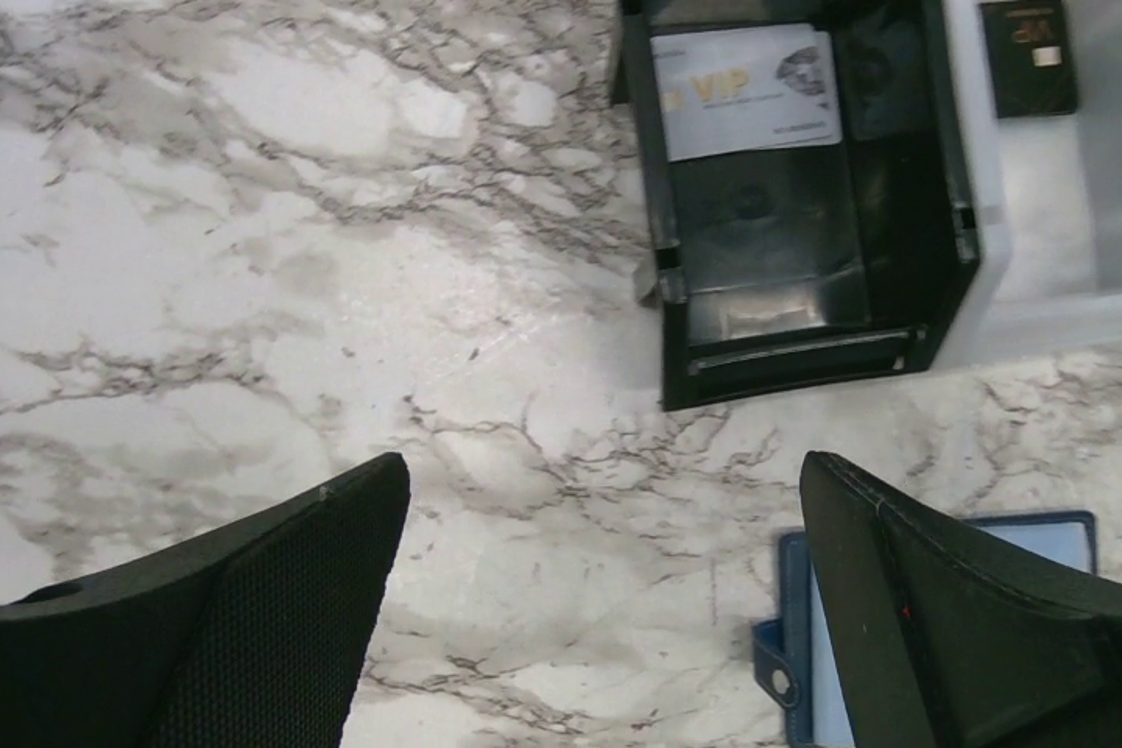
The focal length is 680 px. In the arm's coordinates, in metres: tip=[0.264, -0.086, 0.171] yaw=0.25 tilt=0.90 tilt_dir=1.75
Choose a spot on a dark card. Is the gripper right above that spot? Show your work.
Dark card: at (1032, 70)
Spot straight below the gripper: (587, 429)
Offset right in the picture ≈ 0.214 m
Offset up in the picture ≈ 0.171 m
Picture right, in the arm's axes = (cos(yaw), sin(yaw)) = (cos(0.25), sin(0.25)) = (0.969, 0.247)
Picture up, in the arm's axes = (-sin(yaw), cos(yaw)) = (-0.247, 0.969)
Move = offset right × picture right + offset up × picture up = 0.214 × (0.969, 0.247) + 0.171 × (-0.247, 0.969) = (0.165, 0.219) m
Goal = tip + move = (0.264, -0.086) + (0.165, 0.219) = (0.429, 0.133) m
Distance to move = √(0.165² + 0.219²) = 0.274 m
Lined up (within 0.02 m)? 0.274 ≥ 0.02, so no
